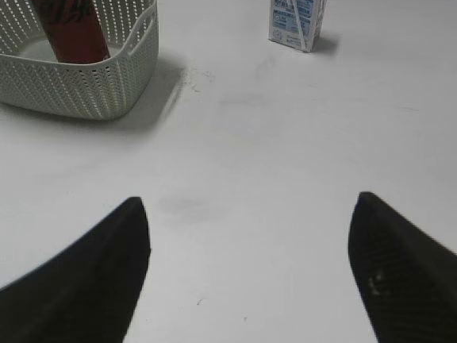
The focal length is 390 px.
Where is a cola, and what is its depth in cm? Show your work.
Location: (68, 17)
Edge pixels: (40, 23), (92, 2)
Size in pixels = √((92 - 40)² + (23 - 2)²) = 56 px
Real size ≈ 5.4 cm
Distance from the camera = focal length · real size / size in pixels = 390 · 5.4 / 56 = 37.6 cm
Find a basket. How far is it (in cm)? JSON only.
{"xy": [86, 88], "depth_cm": 38.4}
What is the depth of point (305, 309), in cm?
32.3
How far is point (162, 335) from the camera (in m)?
0.309
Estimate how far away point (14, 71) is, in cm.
36.7
